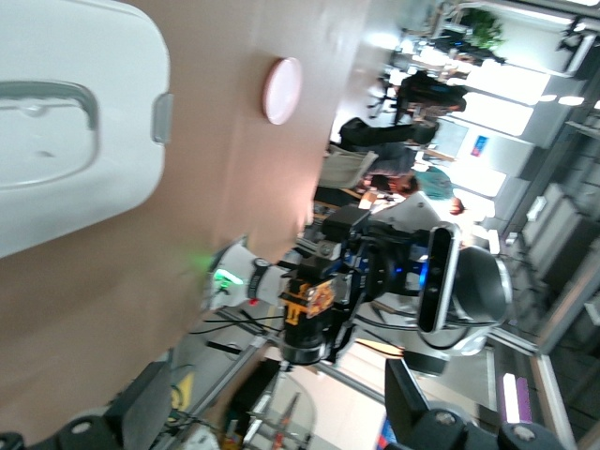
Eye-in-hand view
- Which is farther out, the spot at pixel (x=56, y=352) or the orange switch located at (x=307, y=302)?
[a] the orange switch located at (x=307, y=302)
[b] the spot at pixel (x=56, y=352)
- [b] the spot at pixel (x=56, y=352)
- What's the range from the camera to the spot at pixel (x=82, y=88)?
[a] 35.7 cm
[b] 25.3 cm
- [a] 35.7 cm
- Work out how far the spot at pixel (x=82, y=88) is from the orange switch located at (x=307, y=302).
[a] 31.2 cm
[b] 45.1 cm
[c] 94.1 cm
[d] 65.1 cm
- [a] 31.2 cm
